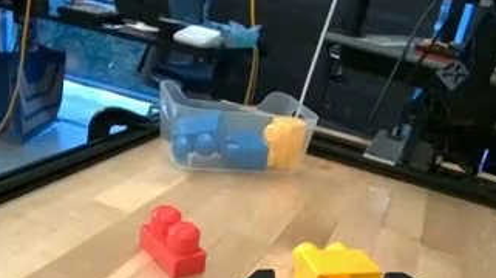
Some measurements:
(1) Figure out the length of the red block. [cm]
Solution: 6.6 cm
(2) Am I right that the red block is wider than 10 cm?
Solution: no
